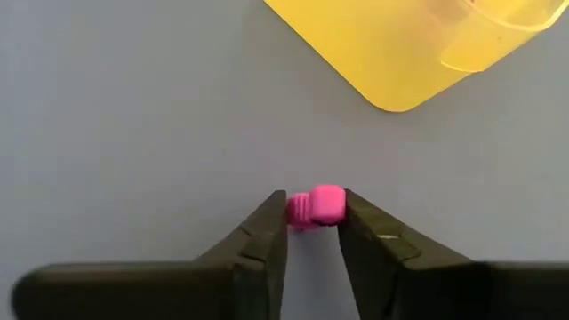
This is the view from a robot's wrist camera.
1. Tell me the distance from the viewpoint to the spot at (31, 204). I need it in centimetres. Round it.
approx. 10 centimetres
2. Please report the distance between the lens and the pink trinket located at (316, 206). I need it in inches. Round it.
approx. 4 inches
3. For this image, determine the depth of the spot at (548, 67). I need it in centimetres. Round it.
approx. 18 centimetres
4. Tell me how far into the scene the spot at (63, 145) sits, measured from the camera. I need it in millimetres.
approx. 112 millimetres
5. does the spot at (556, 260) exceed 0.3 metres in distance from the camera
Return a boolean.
false
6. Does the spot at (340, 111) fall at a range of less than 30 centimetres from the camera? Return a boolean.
true
